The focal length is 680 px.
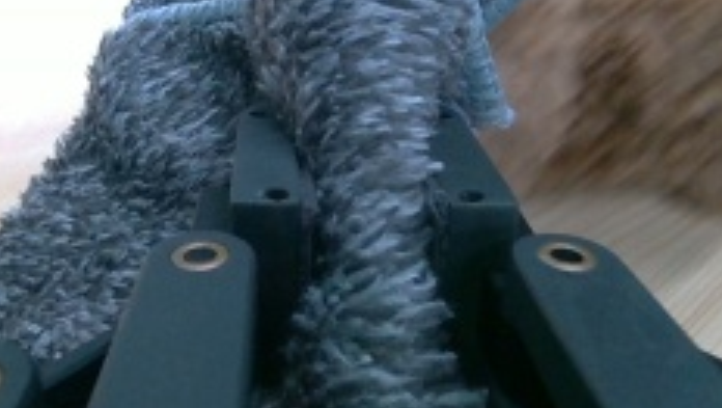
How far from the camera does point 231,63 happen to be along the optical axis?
0.12 meters

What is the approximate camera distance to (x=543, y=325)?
0.07 meters

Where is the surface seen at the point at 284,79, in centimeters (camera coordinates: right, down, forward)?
(-1.1, -1.8, 9.8)

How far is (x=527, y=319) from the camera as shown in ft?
0.24

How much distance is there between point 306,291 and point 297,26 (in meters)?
0.04

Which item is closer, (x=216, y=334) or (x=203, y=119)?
(x=216, y=334)

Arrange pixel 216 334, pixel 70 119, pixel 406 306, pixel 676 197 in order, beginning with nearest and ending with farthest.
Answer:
pixel 216 334, pixel 406 306, pixel 70 119, pixel 676 197

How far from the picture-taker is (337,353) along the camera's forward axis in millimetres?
83

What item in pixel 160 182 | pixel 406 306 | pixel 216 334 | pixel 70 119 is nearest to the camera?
pixel 216 334

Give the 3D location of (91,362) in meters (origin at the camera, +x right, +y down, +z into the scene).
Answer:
(-0.029, 0.017, 0.072)

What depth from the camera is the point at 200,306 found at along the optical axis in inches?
2.64

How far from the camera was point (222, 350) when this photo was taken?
0.06m

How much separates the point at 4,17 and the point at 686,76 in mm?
273

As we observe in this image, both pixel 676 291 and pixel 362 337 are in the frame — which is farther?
pixel 676 291

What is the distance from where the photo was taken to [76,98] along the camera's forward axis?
26.0 cm

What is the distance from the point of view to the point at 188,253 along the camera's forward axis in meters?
0.08

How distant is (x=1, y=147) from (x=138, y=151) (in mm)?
156

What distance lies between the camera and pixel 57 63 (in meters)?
0.27

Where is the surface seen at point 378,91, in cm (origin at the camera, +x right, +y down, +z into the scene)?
(0.2, -1.5, 9.2)

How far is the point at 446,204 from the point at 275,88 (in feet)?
0.11

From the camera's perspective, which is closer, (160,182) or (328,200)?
(328,200)

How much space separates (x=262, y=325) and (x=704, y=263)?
0.24 meters

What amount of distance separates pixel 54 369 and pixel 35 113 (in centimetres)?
21.0
